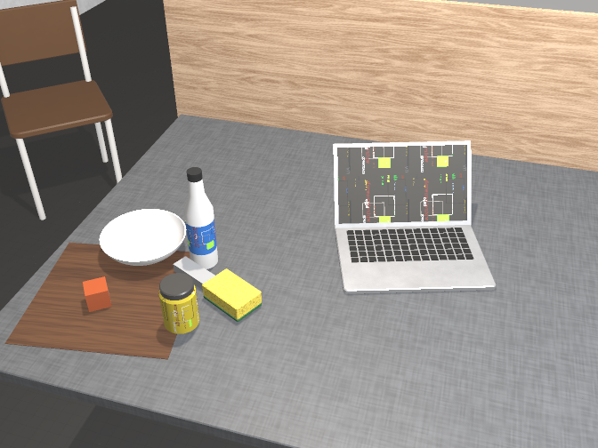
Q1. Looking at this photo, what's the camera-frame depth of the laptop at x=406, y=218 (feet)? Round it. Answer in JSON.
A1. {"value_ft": 5}

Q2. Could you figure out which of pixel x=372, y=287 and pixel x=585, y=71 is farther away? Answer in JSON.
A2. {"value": "pixel x=585, y=71"}

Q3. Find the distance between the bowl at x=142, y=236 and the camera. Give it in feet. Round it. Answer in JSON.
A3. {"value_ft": 5}

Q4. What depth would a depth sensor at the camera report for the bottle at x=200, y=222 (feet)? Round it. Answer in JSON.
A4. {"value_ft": 4}

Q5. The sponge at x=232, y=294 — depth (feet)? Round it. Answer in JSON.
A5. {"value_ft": 4}

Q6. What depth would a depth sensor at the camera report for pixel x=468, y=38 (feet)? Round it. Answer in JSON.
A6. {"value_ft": 5}

